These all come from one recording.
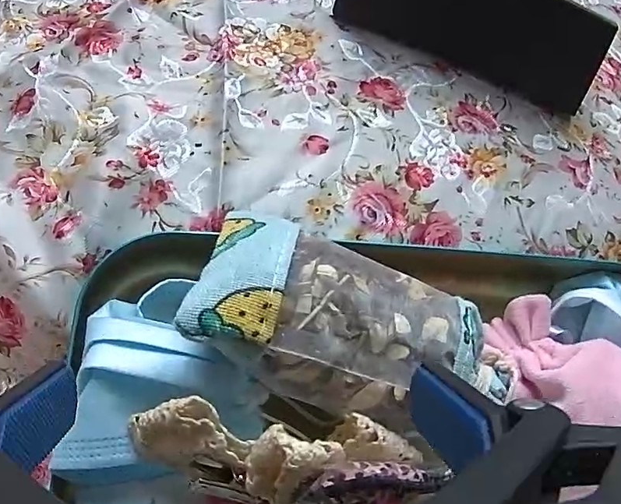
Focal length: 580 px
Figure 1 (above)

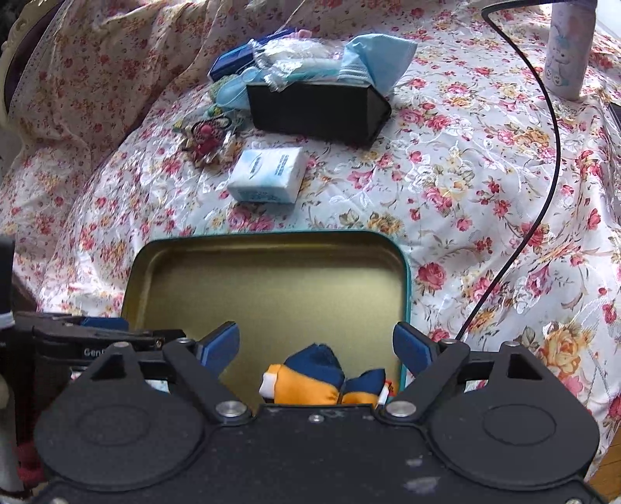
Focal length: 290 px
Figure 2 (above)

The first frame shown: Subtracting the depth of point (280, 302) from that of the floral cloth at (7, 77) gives 9.5 cm.
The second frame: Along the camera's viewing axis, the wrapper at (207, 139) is 33.6 cm out.
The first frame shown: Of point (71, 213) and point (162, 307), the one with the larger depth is point (71, 213).
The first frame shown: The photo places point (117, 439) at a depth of 18.1 cm.
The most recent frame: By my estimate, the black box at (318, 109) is 28.4 cm from the camera.
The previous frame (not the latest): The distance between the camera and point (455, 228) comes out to 28.7 cm.
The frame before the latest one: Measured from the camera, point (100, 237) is 24.6 cm away.
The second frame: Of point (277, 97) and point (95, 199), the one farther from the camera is point (95, 199).
